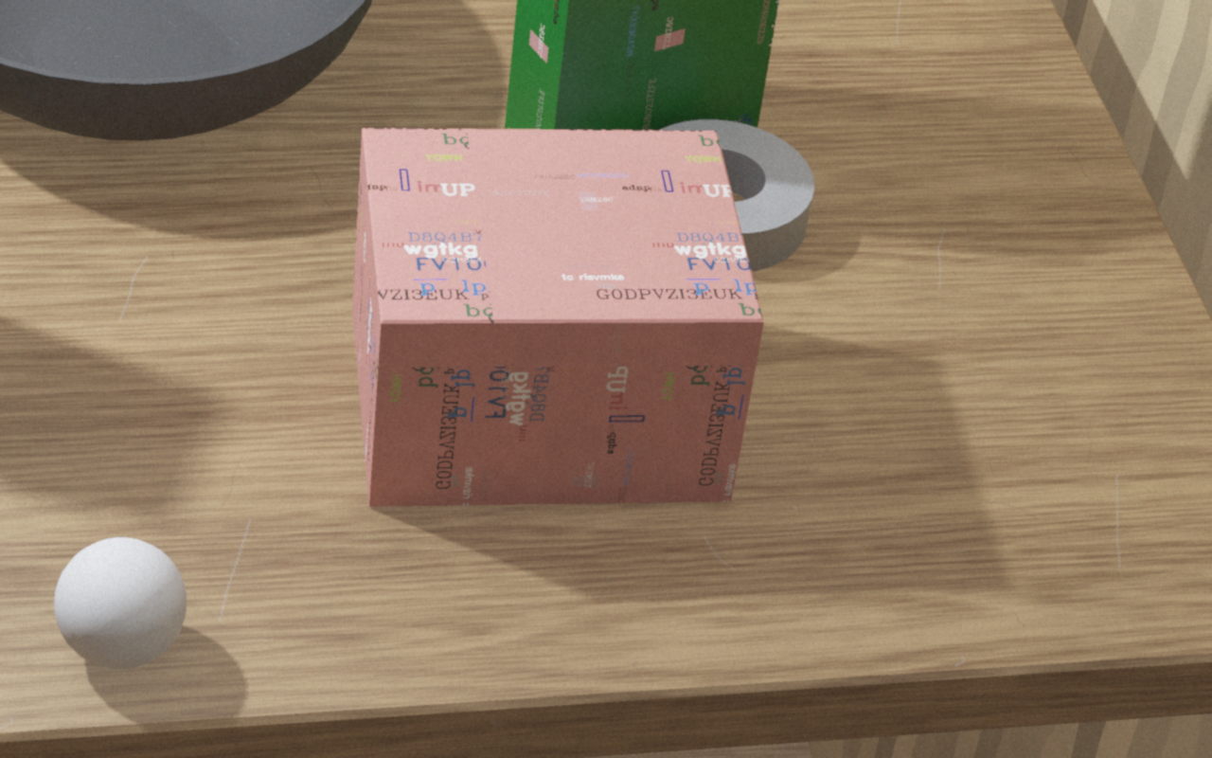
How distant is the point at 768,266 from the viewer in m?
1.04

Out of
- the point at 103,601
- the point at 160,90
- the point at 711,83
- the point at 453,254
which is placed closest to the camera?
the point at 103,601

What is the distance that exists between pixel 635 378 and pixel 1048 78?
12.83 inches

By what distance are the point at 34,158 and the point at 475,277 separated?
23.4 centimetres

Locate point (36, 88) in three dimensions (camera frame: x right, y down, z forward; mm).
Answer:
(-201, -102, 992)

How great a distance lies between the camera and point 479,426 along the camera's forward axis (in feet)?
2.98

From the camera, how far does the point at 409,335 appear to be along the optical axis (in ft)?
2.88

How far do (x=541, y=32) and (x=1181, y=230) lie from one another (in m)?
0.31

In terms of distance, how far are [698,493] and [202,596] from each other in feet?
0.56

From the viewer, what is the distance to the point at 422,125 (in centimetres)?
108.3

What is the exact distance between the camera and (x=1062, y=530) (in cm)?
95.2

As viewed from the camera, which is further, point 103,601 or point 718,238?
point 718,238

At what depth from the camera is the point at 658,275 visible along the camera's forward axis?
902 mm

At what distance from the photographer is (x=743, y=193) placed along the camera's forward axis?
1.07 metres

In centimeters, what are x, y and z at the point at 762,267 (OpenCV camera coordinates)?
(5.8, -4.1, 103.9)

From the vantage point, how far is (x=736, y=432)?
3.028 ft
